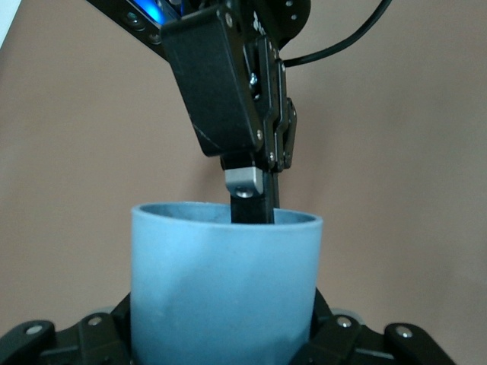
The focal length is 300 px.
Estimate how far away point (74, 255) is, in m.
0.476
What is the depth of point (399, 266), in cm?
47.2
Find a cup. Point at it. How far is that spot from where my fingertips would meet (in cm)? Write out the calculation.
Where the fingertips would meet: pixel (227, 297), depth ~ 16.4 cm
Cup: pixel (222, 294), depth ~ 8.9 cm
Forward = object depth - fingertip depth = 8.9 - 16.4 = -7.5 cm
Right of the fingertips ~ 0.3 cm
Down from the fingertips ~ -2.9 cm
Distance = sqrt(forward**2 + right**2 + down**2) = sqrt((-7.5)**2 + 0.3**2 + (-2.9)**2) = 8.0 cm
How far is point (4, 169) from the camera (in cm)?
48.5
